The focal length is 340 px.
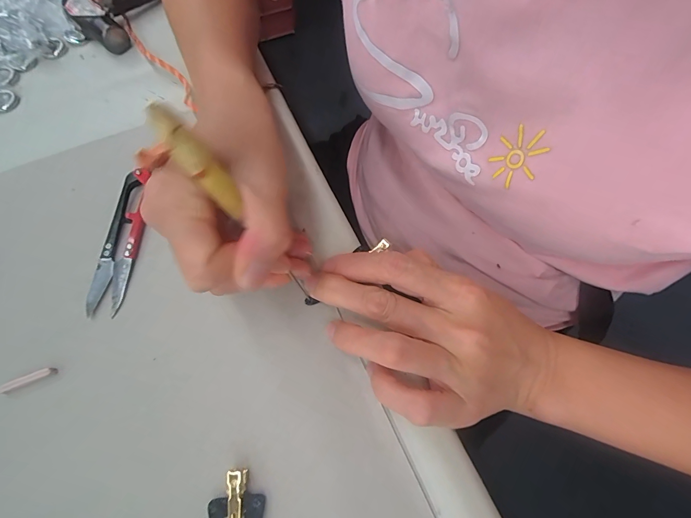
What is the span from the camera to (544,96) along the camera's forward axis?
0.161 meters

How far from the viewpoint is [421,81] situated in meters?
0.205

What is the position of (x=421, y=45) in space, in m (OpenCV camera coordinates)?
(0.042, -0.118, 0.190)

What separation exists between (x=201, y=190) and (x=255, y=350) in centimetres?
9.4

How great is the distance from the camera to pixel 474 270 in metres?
0.303

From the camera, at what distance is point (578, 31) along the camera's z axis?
14.2 cm

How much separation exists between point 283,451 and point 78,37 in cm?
40.6

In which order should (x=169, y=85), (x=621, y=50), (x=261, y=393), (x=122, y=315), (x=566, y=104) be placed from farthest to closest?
(x=169, y=85) > (x=122, y=315) > (x=261, y=393) > (x=566, y=104) > (x=621, y=50)

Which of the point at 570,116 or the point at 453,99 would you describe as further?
the point at 453,99

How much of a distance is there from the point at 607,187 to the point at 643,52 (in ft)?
0.178

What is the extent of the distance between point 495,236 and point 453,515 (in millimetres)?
207

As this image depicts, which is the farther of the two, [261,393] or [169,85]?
[169,85]

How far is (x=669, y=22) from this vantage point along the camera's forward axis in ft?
0.410

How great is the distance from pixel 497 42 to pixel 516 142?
0.050m

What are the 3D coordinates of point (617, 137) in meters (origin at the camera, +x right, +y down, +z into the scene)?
(0.118, -0.053, 0.150)

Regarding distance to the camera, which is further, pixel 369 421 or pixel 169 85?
pixel 169 85

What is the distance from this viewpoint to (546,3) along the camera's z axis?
0.472 feet

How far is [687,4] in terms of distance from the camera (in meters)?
0.120

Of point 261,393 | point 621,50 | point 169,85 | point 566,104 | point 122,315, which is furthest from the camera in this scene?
point 169,85

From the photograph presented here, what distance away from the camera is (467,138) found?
209 millimetres

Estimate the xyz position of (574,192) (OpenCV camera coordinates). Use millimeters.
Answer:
(114, -33, 171)

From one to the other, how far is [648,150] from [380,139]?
0.237 m

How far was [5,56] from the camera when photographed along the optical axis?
306 millimetres
